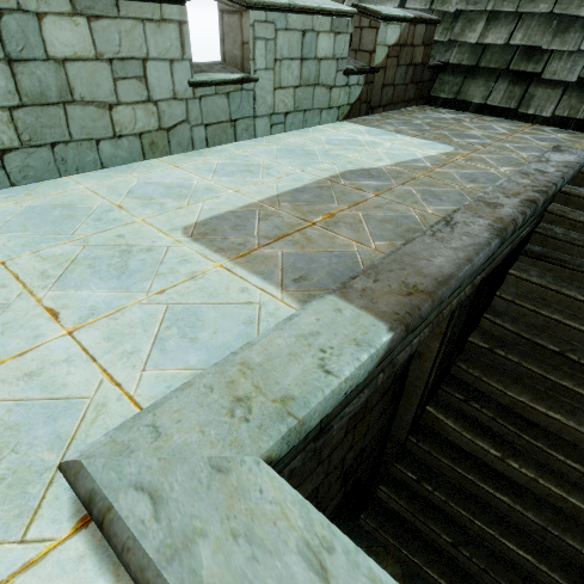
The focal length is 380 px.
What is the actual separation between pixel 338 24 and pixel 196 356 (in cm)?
632

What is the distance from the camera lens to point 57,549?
4.14 feet

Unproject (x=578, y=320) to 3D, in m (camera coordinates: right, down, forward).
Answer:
(3.71, 0.38, 4.87)

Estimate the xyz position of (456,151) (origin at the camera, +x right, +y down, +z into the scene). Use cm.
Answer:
(251, -213, 585)

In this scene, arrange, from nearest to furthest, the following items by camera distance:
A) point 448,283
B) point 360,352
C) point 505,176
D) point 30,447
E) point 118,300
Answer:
1. point 30,447
2. point 360,352
3. point 118,300
4. point 448,283
5. point 505,176

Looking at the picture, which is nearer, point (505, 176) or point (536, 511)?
point (536, 511)

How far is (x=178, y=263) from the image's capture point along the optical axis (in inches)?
111

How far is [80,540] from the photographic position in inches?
50.6

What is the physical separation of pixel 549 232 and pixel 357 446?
4.14 m

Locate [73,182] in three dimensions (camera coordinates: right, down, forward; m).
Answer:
(-2.26, -1.13, 4.05)

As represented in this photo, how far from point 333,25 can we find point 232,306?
577 cm

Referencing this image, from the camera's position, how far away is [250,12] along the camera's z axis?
500 centimetres

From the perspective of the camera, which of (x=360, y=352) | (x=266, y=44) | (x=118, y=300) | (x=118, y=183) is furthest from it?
(x=266, y=44)

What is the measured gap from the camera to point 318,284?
2651mm

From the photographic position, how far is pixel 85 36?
3822mm

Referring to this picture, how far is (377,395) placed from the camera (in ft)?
12.7

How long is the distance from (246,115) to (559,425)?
5.76 meters

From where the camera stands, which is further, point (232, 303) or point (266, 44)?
point (266, 44)

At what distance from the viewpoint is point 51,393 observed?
1796mm

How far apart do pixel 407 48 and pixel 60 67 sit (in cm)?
676

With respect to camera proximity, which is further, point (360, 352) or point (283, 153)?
point (283, 153)

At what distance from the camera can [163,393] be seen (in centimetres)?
182

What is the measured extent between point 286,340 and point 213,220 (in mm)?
1796
